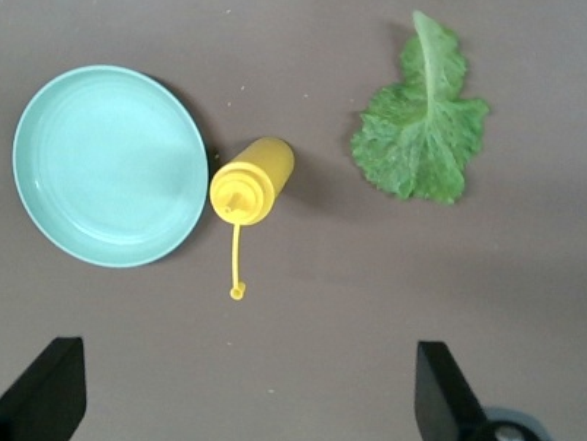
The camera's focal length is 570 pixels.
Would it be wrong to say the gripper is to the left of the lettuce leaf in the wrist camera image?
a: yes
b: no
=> b
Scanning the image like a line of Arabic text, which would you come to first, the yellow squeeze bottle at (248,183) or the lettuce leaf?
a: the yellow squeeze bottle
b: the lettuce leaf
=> b
